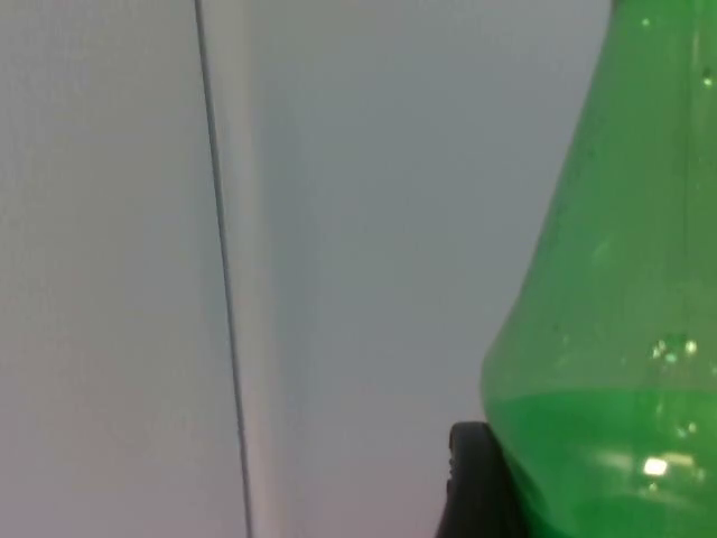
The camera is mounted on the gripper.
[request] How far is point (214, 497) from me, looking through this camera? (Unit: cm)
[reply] 31.0 cm
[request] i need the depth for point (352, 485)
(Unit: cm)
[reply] 36.0 cm
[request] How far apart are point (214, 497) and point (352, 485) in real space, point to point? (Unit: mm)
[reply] 79 mm
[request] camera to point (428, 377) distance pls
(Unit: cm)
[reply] 38.3 cm
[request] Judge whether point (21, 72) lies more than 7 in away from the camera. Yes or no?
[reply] Yes
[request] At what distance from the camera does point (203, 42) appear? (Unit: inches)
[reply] 11.0 in
